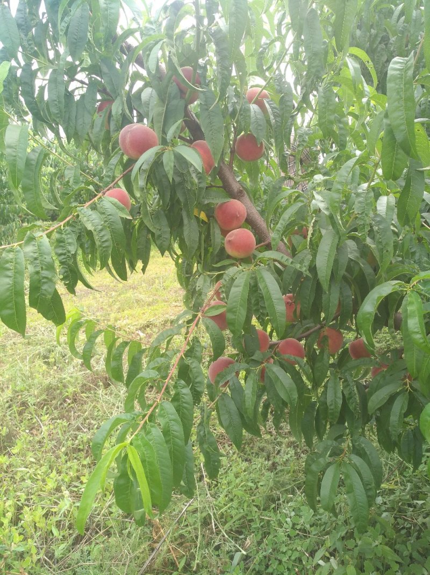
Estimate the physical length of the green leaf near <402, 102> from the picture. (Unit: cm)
14.0
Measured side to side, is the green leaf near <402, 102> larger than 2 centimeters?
Yes.
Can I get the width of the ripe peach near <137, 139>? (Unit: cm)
7.2
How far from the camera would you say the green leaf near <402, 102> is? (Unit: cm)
86.8
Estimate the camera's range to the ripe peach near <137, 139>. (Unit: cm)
116.7
